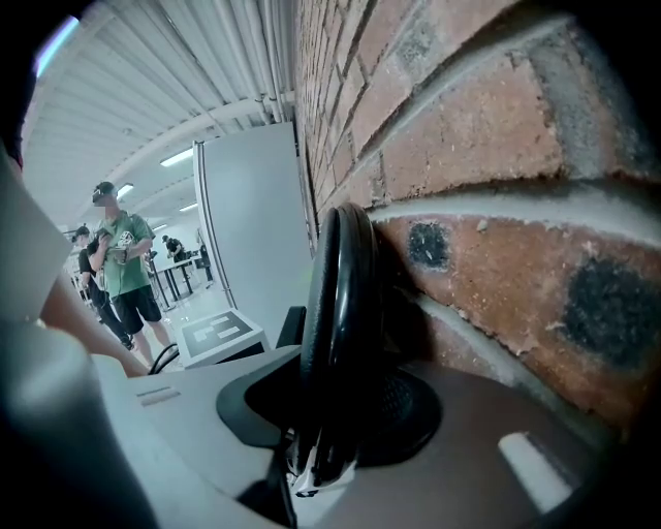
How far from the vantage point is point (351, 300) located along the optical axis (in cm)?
7.3

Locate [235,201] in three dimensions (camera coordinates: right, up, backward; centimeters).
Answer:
(-46.6, 34.4, -67.1)

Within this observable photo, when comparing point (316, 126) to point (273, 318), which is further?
point (273, 318)

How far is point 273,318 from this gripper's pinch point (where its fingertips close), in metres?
0.869

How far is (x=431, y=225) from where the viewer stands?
0.066 metres

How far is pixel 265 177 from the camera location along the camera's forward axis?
0.663 meters

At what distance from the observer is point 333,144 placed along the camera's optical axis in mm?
227

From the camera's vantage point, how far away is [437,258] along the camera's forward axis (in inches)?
2.59

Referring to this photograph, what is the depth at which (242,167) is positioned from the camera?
0.628m

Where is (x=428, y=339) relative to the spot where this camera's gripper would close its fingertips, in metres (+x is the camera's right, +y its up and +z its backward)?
(0.063, 0.014, 0.029)

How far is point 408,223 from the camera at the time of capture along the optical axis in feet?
0.276

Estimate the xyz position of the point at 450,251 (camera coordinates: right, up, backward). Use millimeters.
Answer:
(52, 8, -57)

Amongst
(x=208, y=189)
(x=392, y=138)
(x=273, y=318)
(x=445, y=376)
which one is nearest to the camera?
(x=445, y=376)

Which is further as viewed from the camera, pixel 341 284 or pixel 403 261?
pixel 403 261

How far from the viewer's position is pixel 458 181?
46 millimetres

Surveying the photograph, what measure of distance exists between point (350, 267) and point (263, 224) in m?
0.769

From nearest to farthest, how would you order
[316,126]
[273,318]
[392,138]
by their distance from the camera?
[392,138]
[316,126]
[273,318]

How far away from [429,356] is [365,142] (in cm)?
18.3

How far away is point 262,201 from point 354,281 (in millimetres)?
787

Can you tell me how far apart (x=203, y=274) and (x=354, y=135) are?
4647 mm

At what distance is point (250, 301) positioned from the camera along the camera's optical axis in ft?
2.712

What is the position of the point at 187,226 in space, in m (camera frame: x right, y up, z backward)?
(-3.555, 1.112, -3.026)

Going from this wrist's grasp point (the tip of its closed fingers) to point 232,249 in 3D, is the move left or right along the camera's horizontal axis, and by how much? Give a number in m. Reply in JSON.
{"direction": "left", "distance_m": 0.498}

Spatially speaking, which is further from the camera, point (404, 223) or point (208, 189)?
point (208, 189)

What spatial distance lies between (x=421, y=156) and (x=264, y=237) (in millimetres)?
787

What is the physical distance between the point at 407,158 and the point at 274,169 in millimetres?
791

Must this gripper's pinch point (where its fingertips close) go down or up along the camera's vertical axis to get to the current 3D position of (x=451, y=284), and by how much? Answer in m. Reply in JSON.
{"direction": "up", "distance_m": 0.047}
